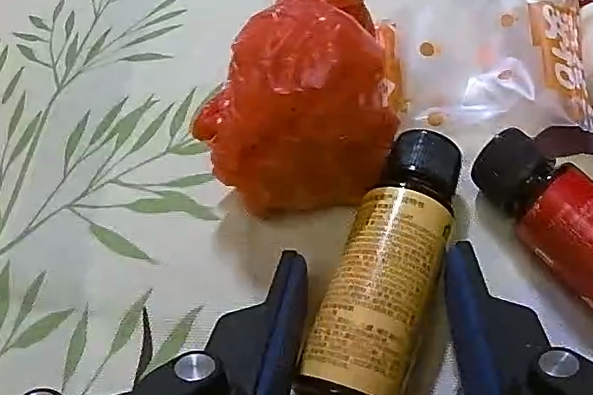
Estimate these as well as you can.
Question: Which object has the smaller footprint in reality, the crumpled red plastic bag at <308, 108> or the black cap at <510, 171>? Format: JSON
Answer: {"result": "black cap"}

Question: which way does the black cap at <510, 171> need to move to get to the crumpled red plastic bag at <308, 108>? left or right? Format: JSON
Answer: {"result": "left"}

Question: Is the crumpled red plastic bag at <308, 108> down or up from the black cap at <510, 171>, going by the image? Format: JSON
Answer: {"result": "up"}

